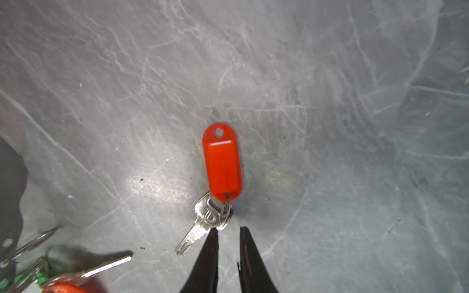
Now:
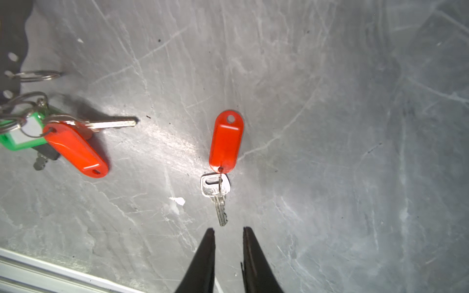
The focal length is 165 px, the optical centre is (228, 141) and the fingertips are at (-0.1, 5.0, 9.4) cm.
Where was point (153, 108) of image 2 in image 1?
[146, 239]
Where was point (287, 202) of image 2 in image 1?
out of view
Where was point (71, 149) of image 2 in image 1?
out of view
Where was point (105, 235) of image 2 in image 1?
out of view
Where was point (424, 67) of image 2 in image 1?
[420, 137]
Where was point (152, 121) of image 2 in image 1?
[146, 251]
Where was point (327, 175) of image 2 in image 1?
[348, 266]
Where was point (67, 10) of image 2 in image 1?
[56, 175]
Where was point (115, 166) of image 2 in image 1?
out of view
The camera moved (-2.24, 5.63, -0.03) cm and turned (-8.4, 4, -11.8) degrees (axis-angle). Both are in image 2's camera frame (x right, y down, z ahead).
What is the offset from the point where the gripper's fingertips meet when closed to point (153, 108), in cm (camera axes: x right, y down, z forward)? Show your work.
In image 1: (146, 239)
Lens distortion: small, but non-square pixels can throw off triangulation
Depth by eye: about 12.1 cm
Right of the camera = (x - centre x) * depth / focal length = (153 - 228) * 12.1 / 165 = -5.5 cm
Down from the camera = (y - centre y) * depth / focal length = (108 - 141) * 12.1 / 165 = -2.4 cm
From the fingertips = (right, down, depth) - fingertips = (-5.5, -2.4, 12.1) - (-0.1, 5.0, 9.4) = (-5.4, -7.4, 2.7) cm
Between the fingers? no
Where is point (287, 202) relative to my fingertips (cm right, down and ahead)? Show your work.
In image 1: out of view, so can't triangulate
Depth by eye: about 15.0 cm
Right of the camera: about 5.4 cm
Down from the camera: about 5.2 cm
From the fingertips = (right, down, depth) - fingertips = (5.4, 5.2, 15.0) - (-0.1, 5.0, 9.4) = (5.5, 0.2, 5.6) cm
Between the fingers? no
